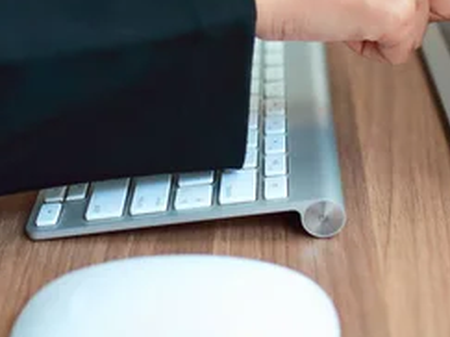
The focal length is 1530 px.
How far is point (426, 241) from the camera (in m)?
0.608
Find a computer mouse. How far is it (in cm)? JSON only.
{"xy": [176, 319], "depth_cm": 53.6}
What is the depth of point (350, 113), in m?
0.713
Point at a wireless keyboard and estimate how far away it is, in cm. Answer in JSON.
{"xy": [228, 193], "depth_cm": 61.7}
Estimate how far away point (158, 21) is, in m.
0.587
